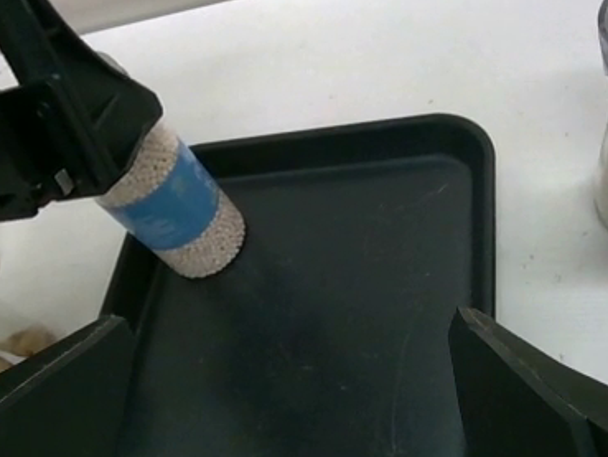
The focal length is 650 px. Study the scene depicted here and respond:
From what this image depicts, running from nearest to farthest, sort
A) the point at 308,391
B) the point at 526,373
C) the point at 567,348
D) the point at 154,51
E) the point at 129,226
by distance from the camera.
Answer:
the point at 526,373 < the point at 567,348 < the point at 308,391 < the point at 129,226 < the point at 154,51

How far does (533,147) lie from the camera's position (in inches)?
15.35

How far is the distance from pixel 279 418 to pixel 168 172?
148 mm

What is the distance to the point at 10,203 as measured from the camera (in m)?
0.261

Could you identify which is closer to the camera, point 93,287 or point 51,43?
point 51,43

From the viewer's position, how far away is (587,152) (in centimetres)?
37.5

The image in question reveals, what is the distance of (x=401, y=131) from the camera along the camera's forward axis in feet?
1.334

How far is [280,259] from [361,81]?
152 millimetres

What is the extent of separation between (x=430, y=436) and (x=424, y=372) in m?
0.034

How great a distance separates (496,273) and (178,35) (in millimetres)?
380

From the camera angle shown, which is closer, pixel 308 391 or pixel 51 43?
pixel 51 43

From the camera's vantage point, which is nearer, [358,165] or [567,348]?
[567,348]

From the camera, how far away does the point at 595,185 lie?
1.132 feet

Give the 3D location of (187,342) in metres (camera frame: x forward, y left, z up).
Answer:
(0.402, 0.072, -0.071)

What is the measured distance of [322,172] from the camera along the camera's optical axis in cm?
43.7

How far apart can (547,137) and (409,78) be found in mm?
112

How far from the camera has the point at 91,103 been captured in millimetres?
278

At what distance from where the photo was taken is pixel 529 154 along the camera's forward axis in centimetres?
38.8

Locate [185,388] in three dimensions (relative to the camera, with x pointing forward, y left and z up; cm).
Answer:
(38.4, 7.0, -9.5)

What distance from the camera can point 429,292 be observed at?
361 mm

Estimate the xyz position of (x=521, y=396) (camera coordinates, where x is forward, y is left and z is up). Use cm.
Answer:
(9.7, -3.3, -2.6)

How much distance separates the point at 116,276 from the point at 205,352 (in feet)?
0.263

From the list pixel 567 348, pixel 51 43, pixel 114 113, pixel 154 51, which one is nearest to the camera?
pixel 51 43
